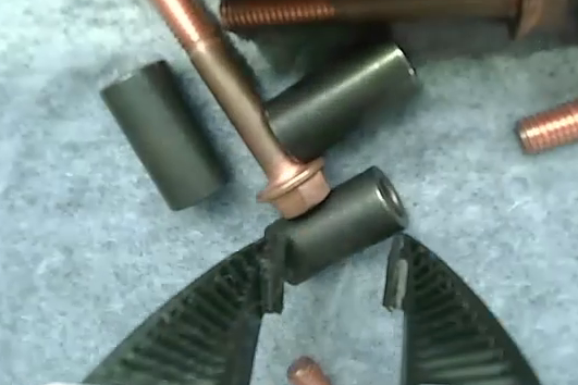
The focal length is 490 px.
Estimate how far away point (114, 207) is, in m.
0.139
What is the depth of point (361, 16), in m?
0.109
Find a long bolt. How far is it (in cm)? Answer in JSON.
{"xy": [221, 82], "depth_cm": 11.6}
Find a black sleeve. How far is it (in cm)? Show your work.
Location: (334, 213)
Opposite edges: (322, 202), (352, 255)
Size in the image = √((352 - 322)² + (255 - 202)²) = 61 px
Real size ≈ 1.5 cm
Distance = focal length · real size / size in the image = 490 · 1.5 / 61 = 12.0 cm
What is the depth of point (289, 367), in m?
0.151
